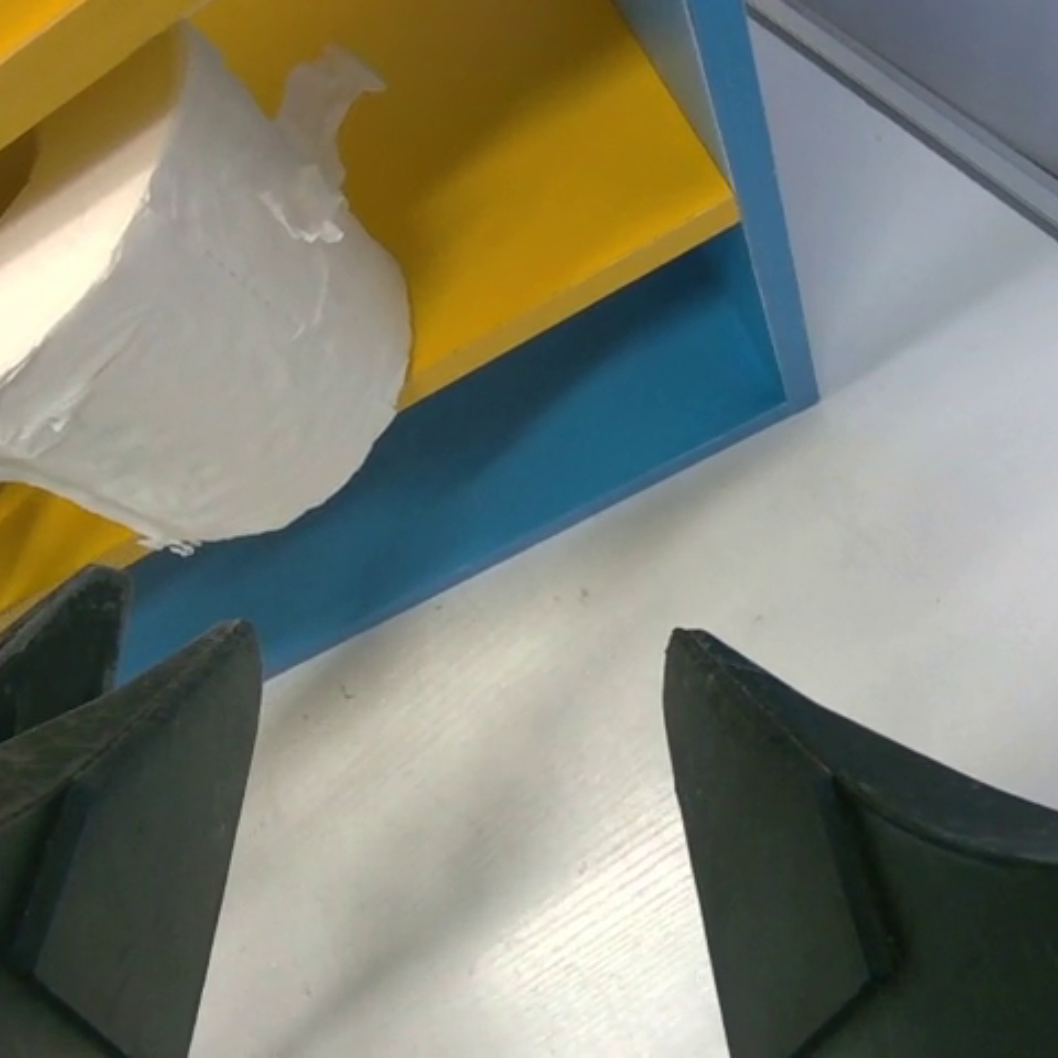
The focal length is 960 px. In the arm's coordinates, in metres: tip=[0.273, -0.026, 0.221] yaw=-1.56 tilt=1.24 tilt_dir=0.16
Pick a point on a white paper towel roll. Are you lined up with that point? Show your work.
White paper towel roll: pixel (137, 351)
Where the gripper would land if it went straight down: (711, 765)
Gap right in the picture ≈ -0.071 m
Gap up in the picture ≈ 0.066 m
Picture right, in the arm's axes = (cos(yaw), sin(yaw)) = (cos(-1.56), sin(-1.56)) = (0.011, -1.000)
Picture up, in the arm's axes = (-sin(yaw), cos(yaw)) = (1.000, 0.011)
Move = gap right · picture right + gap up · picture up = -0.071 · (0.011, -1.000) + 0.066 · (1.000, 0.011) = (0.065, 0.072) m
Goal = tip + move = (0.273, -0.026) + (0.065, 0.072) = (0.338, 0.046) m
Distance to move = √(0.065² + 0.072²) = 0.097 m
Lined up (within 0.02 m)? 0.097 ≥ 0.02, so no
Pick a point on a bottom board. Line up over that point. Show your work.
Bottom board: pixel (644, 384)
Where the gripper would land if it went straight down: (711, 765)
Gap right in the picture ≈ -0.013 m
Gap up in the picture ≈ 0.150 m
Picture right, in the arm's axes = (cos(yaw), sin(yaw)) = (cos(-1.56), sin(-1.56)) = (0.011, -1.000)
Picture up, in the arm's axes = (-sin(yaw), cos(yaw)) = (1.000, 0.011)
Move = gap right · picture right + gap up · picture up = -0.013 · (0.011, -1.000) + 0.150 · (1.000, 0.011) = (0.150, 0.015) m
Goal = tip + move = (0.273, -0.026) + (0.150, 0.015) = (0.423, -0.011) m
Distance to move = √(0.150² + 0.015²) = 0.151 m
Lined up before the move (within 0.02 m)? 0.151 ≥ 0.02, so no
